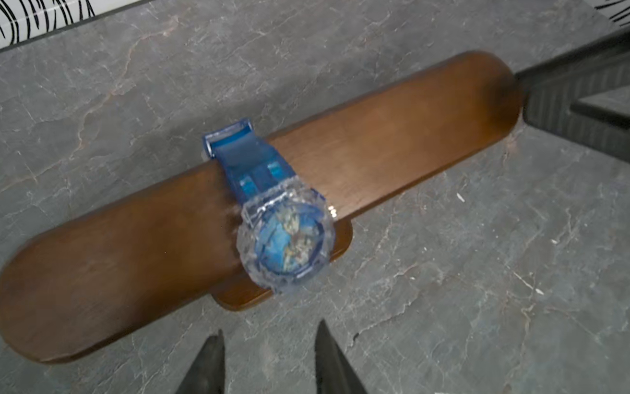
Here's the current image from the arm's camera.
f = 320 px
**Pick the nearer of the blue watch at pixel (284,242) and pixel (505,92).
A) pixel (505,92)
B) the blue watch at pixel (284,242)**
B)

**Pick the nearer of pixel (32,391) and pixel (551,223).
A) pixel (551,223)
B) pixel (32,391)**
B)

**Pick the nearer of pixel (387,313) and pixel (304,135).
A) pixel (387,313)
B) pixel (304,135)**
B)

**Pixel (551,223) and the blue watch at pixel (284,242): distance?
A) 307 mm
B) 471 mm**
A)

**What is the distance between pixel (32,391) and pixel (304,135), measured point to point?
A) 383 mm
B) 263 mm**
B)

**Guess how far pixel (43,23) is from the lens.
A) 346 mm
B) 187 mm**
A)

**Pixel (43,23) and pixel (505,92): distance?
A) 306 mm
B) 495 mm**
B)

